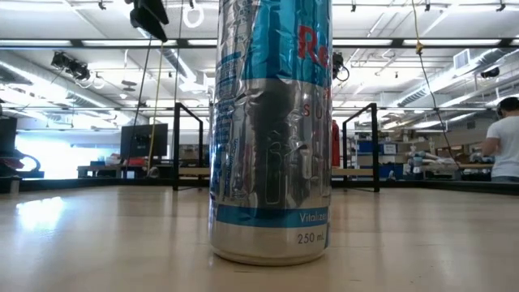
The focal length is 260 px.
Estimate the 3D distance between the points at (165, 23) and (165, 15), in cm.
1.3
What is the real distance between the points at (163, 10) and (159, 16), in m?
0.01
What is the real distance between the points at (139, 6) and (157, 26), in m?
0.05
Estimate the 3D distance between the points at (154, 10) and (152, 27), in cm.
7.9
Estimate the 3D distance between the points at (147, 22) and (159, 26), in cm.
2.5
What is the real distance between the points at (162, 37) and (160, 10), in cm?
7.4
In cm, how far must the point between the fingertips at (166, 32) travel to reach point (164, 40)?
3.2
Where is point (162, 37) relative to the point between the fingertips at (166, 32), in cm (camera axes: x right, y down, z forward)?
-1.8, -0.1, 2.7
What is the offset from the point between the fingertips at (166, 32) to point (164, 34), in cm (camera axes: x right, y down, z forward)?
-1.5, -0.9, 2.9
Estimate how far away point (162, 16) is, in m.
0.48
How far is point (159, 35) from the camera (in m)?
0.55
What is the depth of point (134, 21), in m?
0.56
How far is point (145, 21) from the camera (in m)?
0.55
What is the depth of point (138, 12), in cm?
55.0
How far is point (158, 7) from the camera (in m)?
0.48
